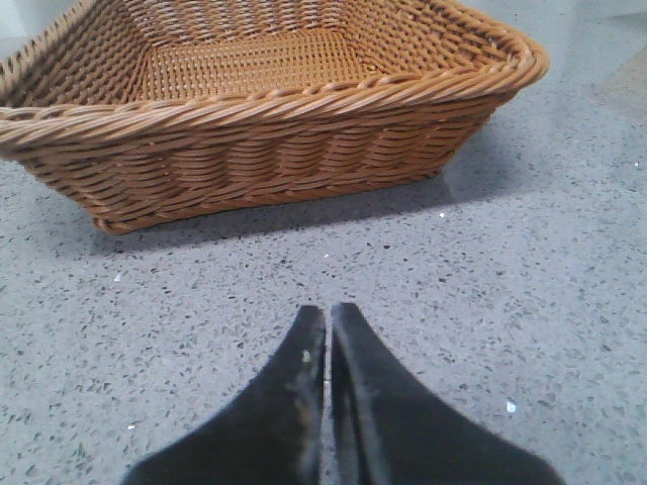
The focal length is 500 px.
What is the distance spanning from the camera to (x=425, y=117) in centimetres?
20.3

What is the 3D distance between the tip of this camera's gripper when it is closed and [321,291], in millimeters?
77

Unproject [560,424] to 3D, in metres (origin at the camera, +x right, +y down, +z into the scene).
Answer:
(0.068, 0.058, 0.144)

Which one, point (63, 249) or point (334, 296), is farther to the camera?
point (63, 249)

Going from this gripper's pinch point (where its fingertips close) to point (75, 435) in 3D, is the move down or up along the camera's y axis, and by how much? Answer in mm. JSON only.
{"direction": "down", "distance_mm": 30}

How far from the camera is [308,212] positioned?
0.782ft

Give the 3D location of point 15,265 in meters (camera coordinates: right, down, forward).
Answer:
(-0.131, 0.018, 0.214)

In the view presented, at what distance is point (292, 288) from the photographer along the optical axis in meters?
0.195

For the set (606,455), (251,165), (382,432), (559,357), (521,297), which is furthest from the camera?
(251,165)

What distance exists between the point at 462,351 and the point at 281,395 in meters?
0.109

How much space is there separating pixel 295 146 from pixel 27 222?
0.139m

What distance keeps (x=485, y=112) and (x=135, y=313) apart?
162 mm

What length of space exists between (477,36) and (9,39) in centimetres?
51.5

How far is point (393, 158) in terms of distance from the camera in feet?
0.746

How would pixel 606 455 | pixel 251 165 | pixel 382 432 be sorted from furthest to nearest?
pixel 251 165
pixel 606 455
pixel 382 432

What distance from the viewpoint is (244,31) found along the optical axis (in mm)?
448

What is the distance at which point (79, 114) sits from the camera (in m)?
0.175

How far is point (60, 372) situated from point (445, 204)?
173 mm

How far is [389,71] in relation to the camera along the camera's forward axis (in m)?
0.333

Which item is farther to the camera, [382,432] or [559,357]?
[559,357]

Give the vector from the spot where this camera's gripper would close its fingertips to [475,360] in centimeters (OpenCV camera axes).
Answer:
(5.0, 1.2, 4.8)

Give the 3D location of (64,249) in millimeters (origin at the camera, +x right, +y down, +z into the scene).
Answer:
(-115, 12, 222)

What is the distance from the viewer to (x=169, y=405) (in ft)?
0.507

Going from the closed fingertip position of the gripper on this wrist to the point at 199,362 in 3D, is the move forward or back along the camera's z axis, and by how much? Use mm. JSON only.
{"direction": "forward", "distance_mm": 51}

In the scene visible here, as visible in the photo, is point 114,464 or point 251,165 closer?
point 114,464

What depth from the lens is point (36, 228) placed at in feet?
0.774

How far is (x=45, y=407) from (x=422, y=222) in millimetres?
160
